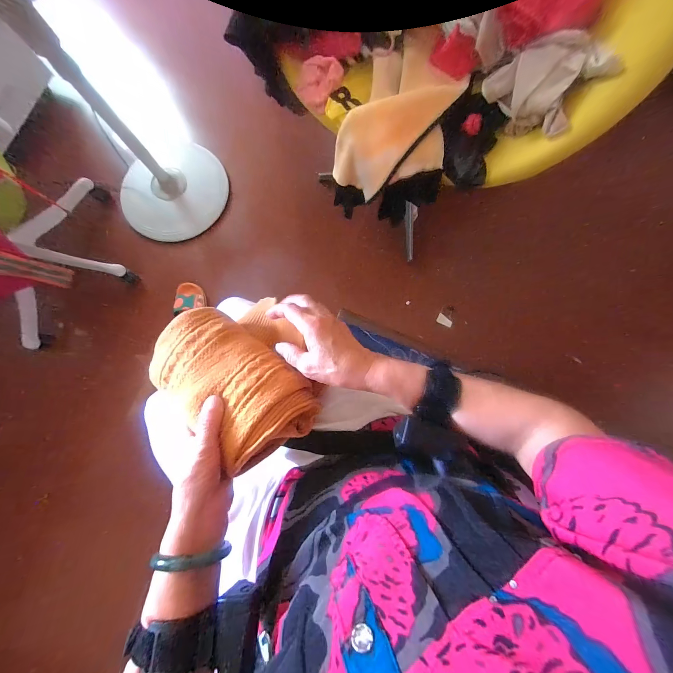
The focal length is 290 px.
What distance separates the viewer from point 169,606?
24.5cm

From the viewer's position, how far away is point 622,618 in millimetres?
117

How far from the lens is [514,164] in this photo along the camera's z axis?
0.512m

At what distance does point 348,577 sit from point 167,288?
112.6cm

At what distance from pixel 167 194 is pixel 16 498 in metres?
1.217

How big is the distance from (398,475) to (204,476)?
20.1 centimetres

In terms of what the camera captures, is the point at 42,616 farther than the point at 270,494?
Yes

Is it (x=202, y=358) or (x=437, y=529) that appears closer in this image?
(x=437, y=529)

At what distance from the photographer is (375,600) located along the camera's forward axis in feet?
0.584

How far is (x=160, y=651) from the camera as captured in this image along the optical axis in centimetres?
23.2

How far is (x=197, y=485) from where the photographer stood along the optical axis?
284mm

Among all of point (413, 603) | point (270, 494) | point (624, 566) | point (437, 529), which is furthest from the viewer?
point (270, 494)

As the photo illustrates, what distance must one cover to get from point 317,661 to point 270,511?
222 mm

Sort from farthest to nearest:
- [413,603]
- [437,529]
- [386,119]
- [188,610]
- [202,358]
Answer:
[386,119] > [202,358] > [188,610] > [437,529] > [413,603]

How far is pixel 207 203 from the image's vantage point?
102.6 centimetres

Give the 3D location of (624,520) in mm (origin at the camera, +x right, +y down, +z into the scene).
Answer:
(162, 103, 164)

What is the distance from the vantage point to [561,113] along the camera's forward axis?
46.1cm

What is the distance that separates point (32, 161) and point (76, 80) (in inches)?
33.04

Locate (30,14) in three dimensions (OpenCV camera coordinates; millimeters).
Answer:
(-569, -599, 544)

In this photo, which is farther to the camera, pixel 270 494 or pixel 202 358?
pixel 270 494

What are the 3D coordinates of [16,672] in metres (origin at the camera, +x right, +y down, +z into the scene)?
(-1.172, 1.232, 1.072)

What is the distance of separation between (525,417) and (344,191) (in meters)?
0.577

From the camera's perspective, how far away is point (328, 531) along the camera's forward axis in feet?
0.897
